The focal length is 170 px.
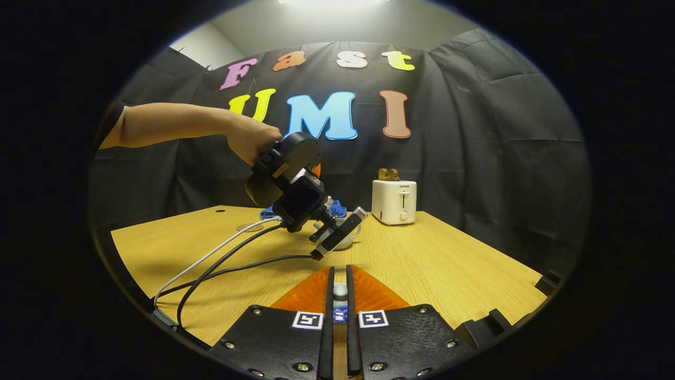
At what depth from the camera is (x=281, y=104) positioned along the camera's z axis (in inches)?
28.41

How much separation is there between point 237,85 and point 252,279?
3.809ft

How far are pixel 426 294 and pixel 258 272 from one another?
0.28m

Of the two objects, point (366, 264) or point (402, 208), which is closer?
point (366, 264)

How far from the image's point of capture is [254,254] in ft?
1.05

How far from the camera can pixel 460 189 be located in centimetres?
63.9

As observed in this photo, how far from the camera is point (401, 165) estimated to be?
0.75 meters

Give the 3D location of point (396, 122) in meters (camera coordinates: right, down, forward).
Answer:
(0.286, -0.397, 0.726)

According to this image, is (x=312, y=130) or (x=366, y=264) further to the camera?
(x=312, y=130)

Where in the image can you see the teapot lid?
[341,291]

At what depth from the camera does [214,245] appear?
0.33 meters

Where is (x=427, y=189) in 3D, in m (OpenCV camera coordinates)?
(0.441, -0.025, 0.751)

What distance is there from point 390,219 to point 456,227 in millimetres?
409

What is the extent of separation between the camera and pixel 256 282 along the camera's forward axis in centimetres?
21.7

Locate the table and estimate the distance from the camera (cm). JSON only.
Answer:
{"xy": [449, 274], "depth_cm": 21.8}

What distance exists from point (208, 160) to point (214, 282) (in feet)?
2.79

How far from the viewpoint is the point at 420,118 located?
0.72 meters

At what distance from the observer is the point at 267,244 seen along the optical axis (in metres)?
0.39

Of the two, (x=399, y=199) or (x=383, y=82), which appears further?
(x=383, y=82)
